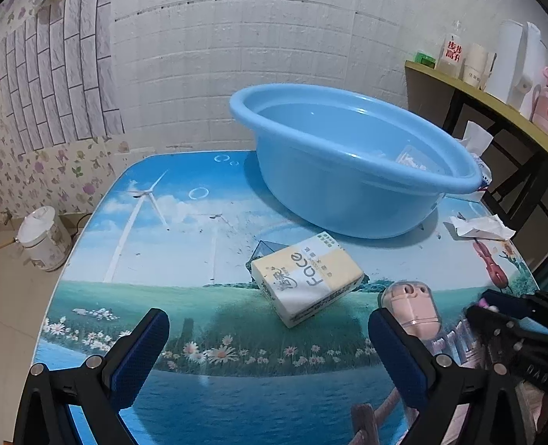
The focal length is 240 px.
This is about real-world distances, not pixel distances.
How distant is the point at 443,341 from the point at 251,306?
0.151 metres

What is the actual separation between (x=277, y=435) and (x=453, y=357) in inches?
5.52

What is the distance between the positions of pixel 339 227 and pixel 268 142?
0.288 ft

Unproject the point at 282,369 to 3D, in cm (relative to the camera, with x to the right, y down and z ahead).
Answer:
(0.5, 8.5, 12.0)

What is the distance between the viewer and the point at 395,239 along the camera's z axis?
0.692 ft

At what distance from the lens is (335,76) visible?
0.588m

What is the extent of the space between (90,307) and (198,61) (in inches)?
25.86

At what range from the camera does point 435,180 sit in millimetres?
111

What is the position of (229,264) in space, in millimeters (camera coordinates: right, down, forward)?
(-33, 31, 175)

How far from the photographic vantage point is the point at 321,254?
0.524 ft

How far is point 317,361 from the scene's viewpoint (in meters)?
0.124

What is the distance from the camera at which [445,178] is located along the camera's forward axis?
0.372ft

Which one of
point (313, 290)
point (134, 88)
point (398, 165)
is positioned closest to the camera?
point (398, 165)

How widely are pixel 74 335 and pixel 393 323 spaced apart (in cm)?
20.0

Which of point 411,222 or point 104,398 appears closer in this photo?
point 104,398

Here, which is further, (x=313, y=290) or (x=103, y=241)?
(x=103, y=241)

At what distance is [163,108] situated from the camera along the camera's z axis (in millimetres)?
615

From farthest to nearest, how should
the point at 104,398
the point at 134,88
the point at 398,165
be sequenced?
the point at 134,88, the point at 398,165, the point at 104,398

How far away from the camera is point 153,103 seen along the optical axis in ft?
1.964

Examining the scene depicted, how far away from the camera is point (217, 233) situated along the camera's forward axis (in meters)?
0.198

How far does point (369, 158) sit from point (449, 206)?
26.2cm

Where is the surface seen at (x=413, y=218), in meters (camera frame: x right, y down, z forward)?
(0.113, -0.005, 0.170)

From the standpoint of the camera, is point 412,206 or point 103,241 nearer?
point 412,206
